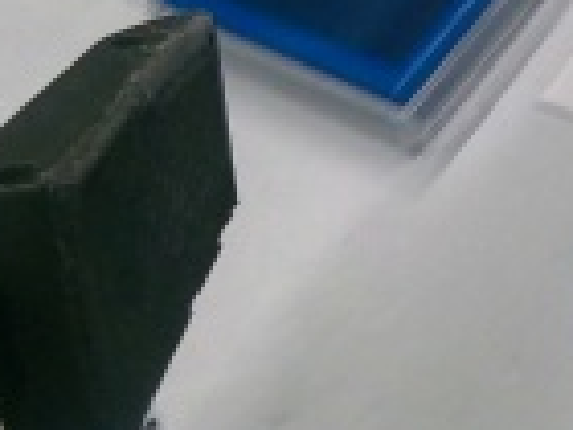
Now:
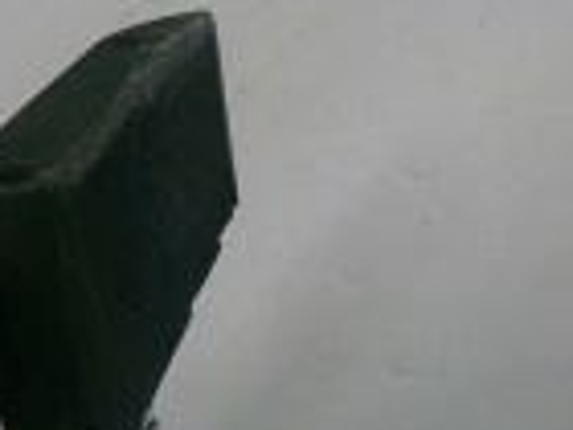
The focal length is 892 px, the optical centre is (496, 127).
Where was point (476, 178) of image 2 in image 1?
[339, 429]
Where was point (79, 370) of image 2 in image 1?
on the gripper
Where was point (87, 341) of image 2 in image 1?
on the gripper
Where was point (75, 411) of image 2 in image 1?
on the gripper
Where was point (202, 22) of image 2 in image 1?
on the gripper
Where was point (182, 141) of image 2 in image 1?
on the gripper
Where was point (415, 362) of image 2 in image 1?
out of view
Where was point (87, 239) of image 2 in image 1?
on the gripper
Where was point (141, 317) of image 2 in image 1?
on the gripper
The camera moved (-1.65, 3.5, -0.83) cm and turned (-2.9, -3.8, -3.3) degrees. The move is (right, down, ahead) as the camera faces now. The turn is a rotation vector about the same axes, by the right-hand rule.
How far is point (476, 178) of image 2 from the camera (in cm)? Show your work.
Same point in image 1: (339, 429)
Lens distortion: small
With the camera's turn undone = (339, 429) rotated by (2.9, 3.8, 3.3) degrees = (386, 369)
Parallax in y = 369 - 178 = 191 px
Pixels from centre = 369 - 127 = 242 px
Depth = (focal length * move down - pixels from centre * move ahead) / parallax = (892 * 3.5 - 242 * (-0.83)) / 191 = (3122 - (-200.86)) / 191 = 3322.86 / 191 = 17.4 cm
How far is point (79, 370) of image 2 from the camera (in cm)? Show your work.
Same point in image 1: it moves with the camera, so can't triangulate
Depth ≈ 7.5 cm
